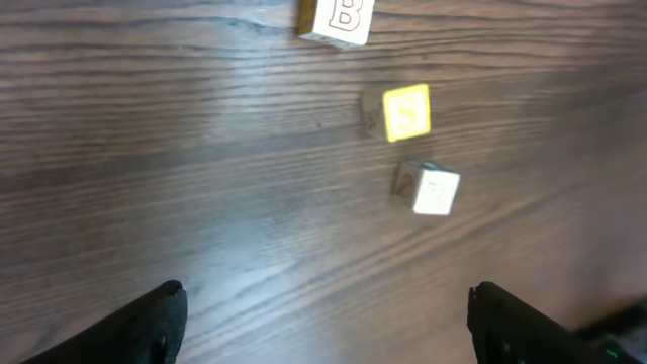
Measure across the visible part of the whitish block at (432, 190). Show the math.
Actual size ≈ 4.0 cm
Edges: (397, 180), (454, 197)
Size in pixels = sqrt((454 - 397)^2 + (197 - 180)^2) = 59 px
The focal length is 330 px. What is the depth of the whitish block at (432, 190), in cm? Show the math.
Depth = focal length * actual size / size in pixels = 330 * 4.0 / 59 = 22.4 cm
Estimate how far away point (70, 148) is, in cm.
16.8
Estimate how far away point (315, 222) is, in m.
0.23
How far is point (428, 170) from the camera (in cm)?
21.5
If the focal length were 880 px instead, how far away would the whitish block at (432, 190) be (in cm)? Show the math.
Depth = focal length * actual size / size in pixels = 880 * 4.0 / 59 = 59.7 cm
